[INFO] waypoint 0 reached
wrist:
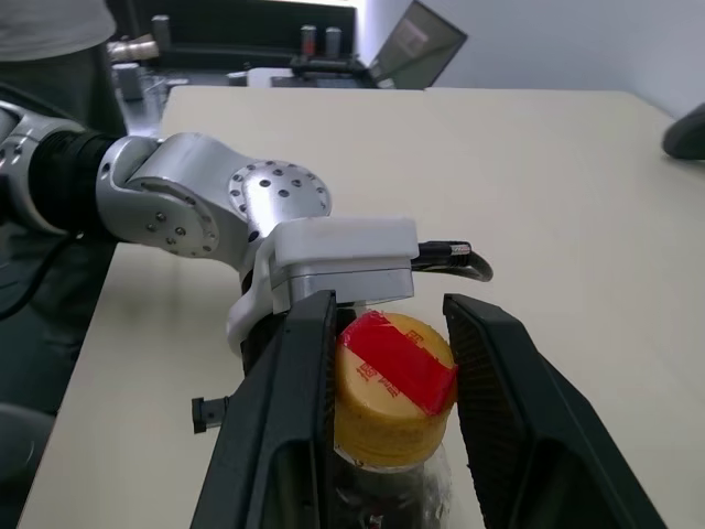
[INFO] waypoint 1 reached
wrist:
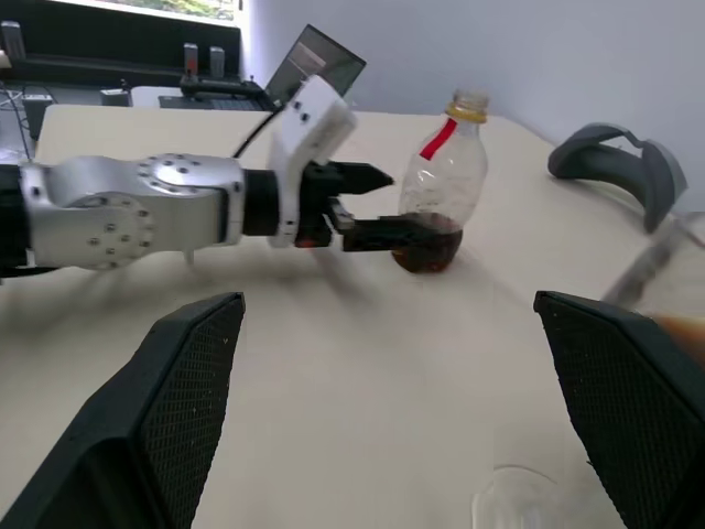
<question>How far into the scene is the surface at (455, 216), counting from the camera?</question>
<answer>Around 375 mm</answer>
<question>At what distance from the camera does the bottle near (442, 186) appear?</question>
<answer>Around 357 mm</answer>
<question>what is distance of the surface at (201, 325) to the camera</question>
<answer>Around 75 mm</answer>
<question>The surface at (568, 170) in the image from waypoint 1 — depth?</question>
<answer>Around 613 mm</answer>
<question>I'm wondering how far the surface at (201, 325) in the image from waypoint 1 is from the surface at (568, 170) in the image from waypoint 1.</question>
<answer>Around 654 mm</answer>
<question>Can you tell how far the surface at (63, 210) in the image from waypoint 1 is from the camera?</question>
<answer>Around 243 mm</answer>
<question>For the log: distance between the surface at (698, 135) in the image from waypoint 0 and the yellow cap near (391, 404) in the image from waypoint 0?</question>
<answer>Around 654 mm</answer>
